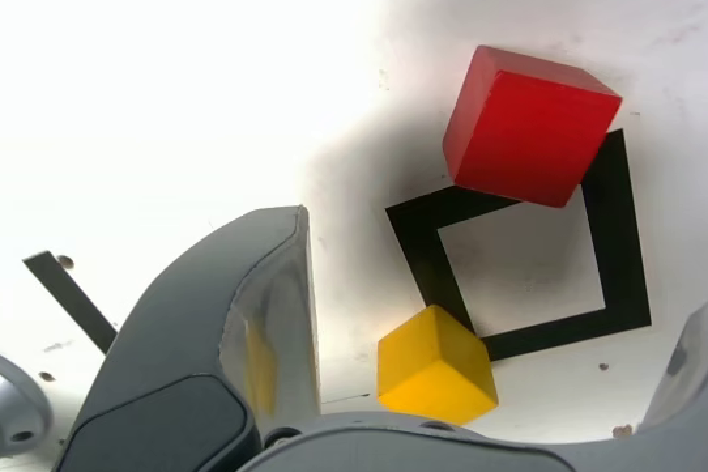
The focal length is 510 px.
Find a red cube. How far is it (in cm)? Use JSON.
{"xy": [531, 119], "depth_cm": 16.2}
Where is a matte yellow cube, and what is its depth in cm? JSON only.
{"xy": [434, 368], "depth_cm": 23.2}
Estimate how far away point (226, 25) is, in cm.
19.6
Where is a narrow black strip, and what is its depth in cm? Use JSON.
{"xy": [42, 264], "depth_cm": 27.5}
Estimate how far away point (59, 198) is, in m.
0.25
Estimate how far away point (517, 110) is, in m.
0.16
